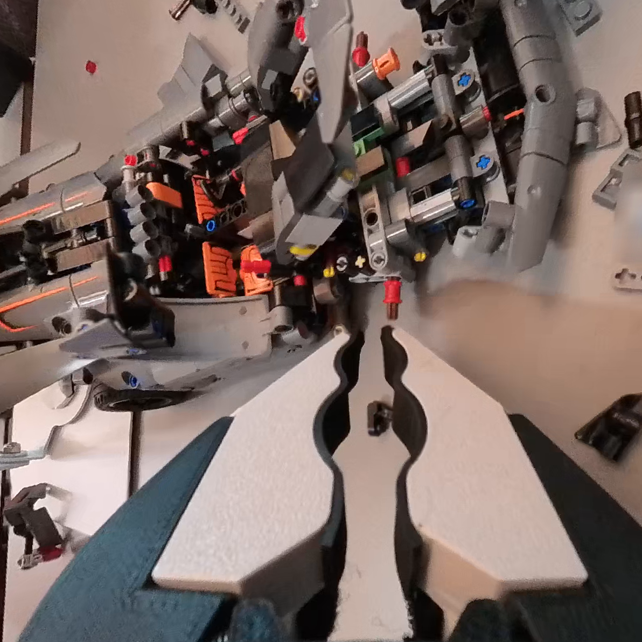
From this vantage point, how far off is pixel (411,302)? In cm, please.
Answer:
Roughly 17.7 centimeters.
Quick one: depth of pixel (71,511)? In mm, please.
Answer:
314 millimeters, roughly.
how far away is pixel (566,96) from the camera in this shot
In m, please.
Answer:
Close to 0.140 meters.
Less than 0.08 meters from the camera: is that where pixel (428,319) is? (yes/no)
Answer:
No
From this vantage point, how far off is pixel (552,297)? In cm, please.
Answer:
Somewhere near 14.4 centimeters.
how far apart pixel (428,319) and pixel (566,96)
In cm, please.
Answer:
The distance is about 8.5 centimeters.
